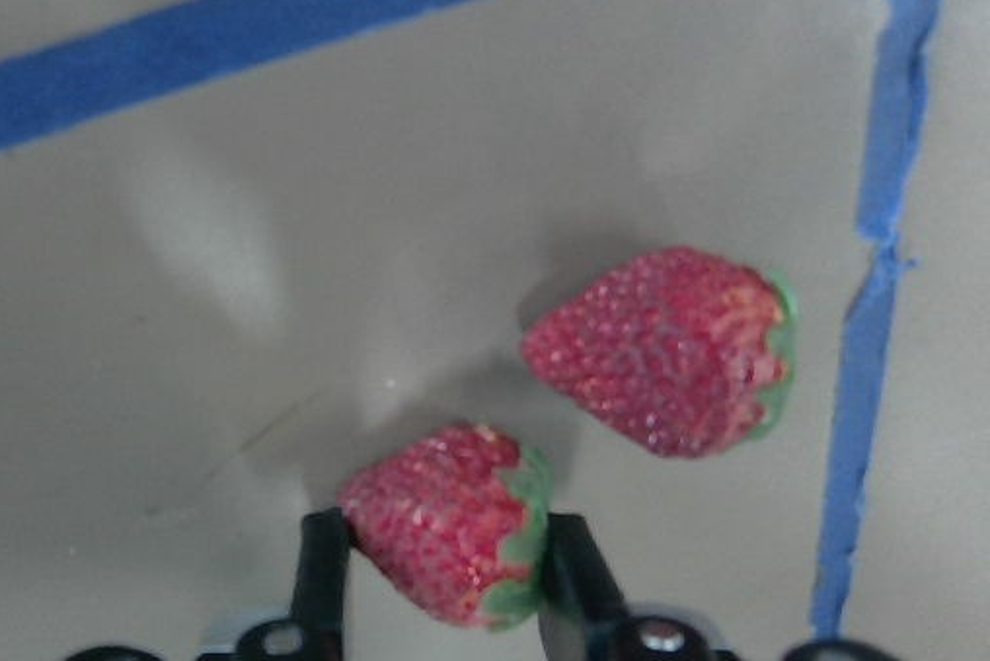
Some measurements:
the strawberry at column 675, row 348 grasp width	3.2 centimetres
